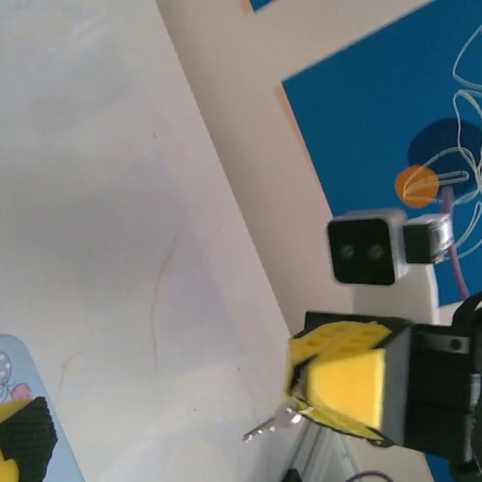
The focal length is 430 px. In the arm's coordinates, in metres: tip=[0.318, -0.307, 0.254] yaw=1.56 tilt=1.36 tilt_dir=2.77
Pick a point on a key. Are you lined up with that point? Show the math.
Key: at (287, 416)
Where the gripper would land if it went straight down: left of the image
Gap right in the image ≈ 0.096 m
Gap up in the image ≈ 0.039 m
Image right, in the arm's axes = (cos(yaw), sin(yaw)) = (cos(1.56), sin(1.56)) = (0.011, 1.000)
Image up, in the arm's axes = (-sin(yaw), cos(yaw)) = (-1.000, 0.011)
Move = gap right · image right + gap up · image up = 0.096 · (0.011, 1.000) + 0.039 · (-1.000, 0.011) = (-0.038, 0.096) m
Target = tip + move = (0.318, -0.307) + (-0.038, 0.096) = (0.280, -0.211) m
Length of the move = √((-0.038)² + 0.096²) = 0.103 m
Lined up (within 0.02 m)? 0.103 ≥ 0.02, so no
